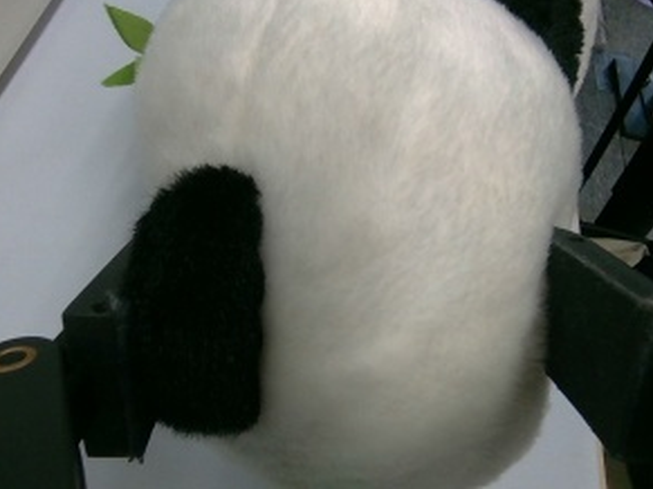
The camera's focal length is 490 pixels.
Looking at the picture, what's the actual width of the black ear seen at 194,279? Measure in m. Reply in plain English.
The real-world width of the black ear seen at 194,279 is close to 0.020 meters.
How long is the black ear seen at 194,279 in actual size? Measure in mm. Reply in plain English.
End to end, the black ear seen at 194,279 spans about 38 millimeters.
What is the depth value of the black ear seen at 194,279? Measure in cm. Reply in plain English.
Measured from the camera, the black ear seen at 194,279 is 6.8 centimeters away.
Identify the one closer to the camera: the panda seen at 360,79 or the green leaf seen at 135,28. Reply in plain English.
In the comparison between the panda seen at 360,79 and the green leaf seen at 135,28, the closer to the camera is the panda.
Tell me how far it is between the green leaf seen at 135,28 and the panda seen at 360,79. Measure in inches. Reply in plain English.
A string stretched from the green leaf seen at 135,28 to the panda seen at 360,79 would measure 9.0 inches.
